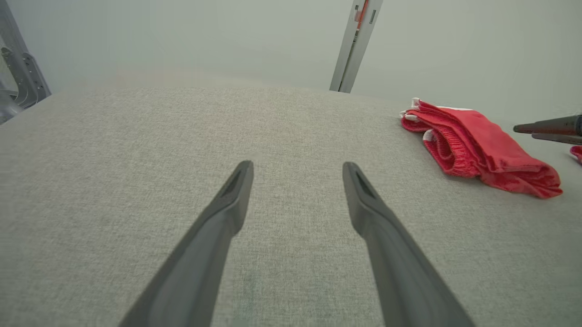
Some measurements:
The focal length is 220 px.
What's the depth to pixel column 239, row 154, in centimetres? Around 23.8 centimetres.
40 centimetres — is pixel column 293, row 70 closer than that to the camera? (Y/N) N
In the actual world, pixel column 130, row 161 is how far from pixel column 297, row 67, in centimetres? About 60.3 centimetres apart.
